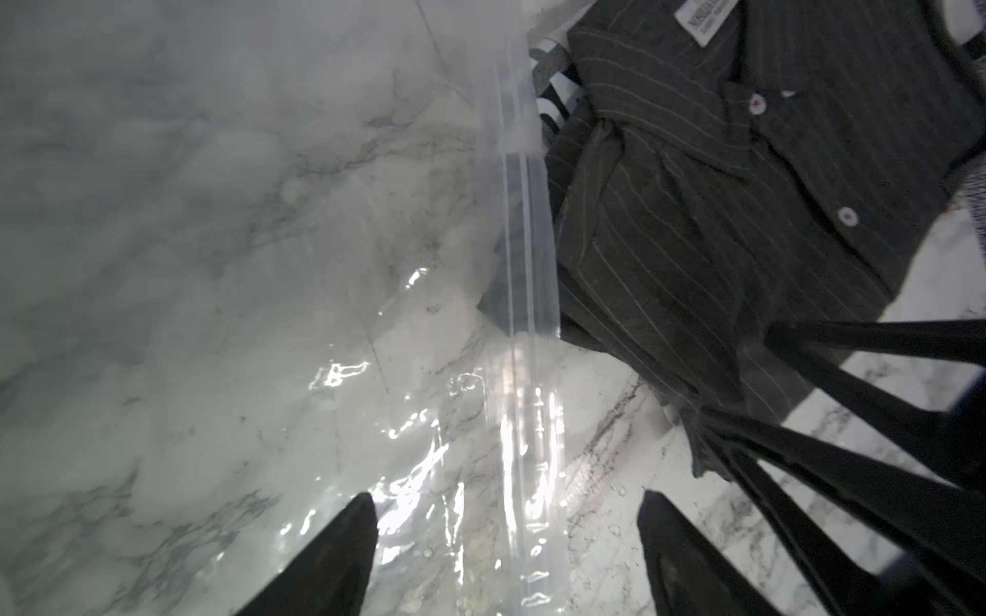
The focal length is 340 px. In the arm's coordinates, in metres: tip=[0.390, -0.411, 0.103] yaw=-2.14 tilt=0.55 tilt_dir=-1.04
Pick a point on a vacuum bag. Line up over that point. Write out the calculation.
Vacuum bag: pixel (427, 427)
Going straight down, the gripper lands at: (458, 419)
Error right in the image ≈ -0.016 m
Error up in the image ≈ -0.003 m
Image right, in the arm's axes = (cos(yaw), sin(yaw)) = (cos(-2.14), sin(-2.14)) = (-0.539, -0.842)
Image up, in the arm's axes = (-sin(yaw), cos(yaw)) = (0.842, -0.539)
Move = error right × image right + error up × image up = -0.016 × (-0.539, -0.842) + (-0.003) × (0.842, -0.539) = (0.006, 0.015) m
New position = tip + move = (0.390, -0.411) + (0.006, 0.015) = (0.396, -0.396) m
Length of the move = √(0.006² + 0.015²) = 0.016 m
Lined up before the move (within 0.02 m)? 0.016 < 0.02, so yes
